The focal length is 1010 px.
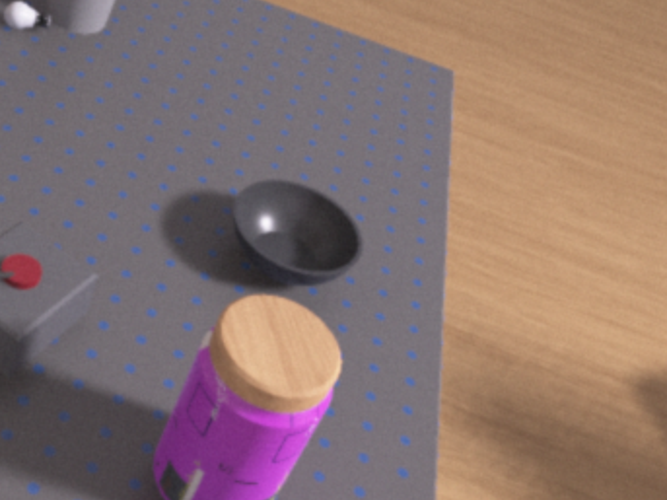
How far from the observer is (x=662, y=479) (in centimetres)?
203.2

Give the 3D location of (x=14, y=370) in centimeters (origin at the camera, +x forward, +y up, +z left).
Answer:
(52.4, -6.5, 16.9)

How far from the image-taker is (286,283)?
0.640m

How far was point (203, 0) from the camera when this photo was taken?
2.908ft

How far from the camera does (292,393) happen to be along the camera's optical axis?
44.3 centimetres

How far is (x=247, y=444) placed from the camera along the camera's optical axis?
459 mm

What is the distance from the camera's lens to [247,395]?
444 millimetres

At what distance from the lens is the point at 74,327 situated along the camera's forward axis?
1.859 ft

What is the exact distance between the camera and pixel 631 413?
2135 mm

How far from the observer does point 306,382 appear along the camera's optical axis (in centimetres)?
45.0
